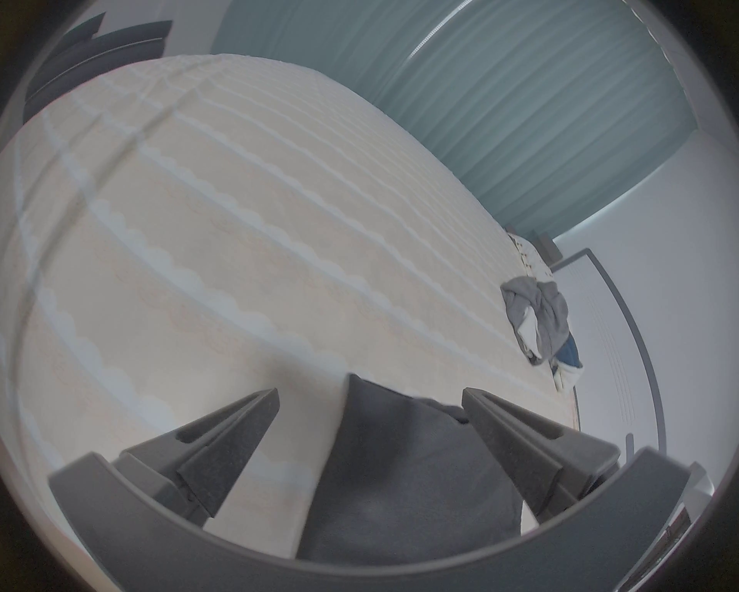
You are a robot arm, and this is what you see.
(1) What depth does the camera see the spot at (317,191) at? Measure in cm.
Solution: approx. 21.3 cm
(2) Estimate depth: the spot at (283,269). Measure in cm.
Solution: approx. 14.9 cm
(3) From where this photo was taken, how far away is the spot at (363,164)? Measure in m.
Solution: approx. 0.315 m
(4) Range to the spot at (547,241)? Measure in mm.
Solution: approx. 1268 mm
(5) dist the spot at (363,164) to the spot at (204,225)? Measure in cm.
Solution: approx. 28.7 cm
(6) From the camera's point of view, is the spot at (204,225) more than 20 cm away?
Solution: no
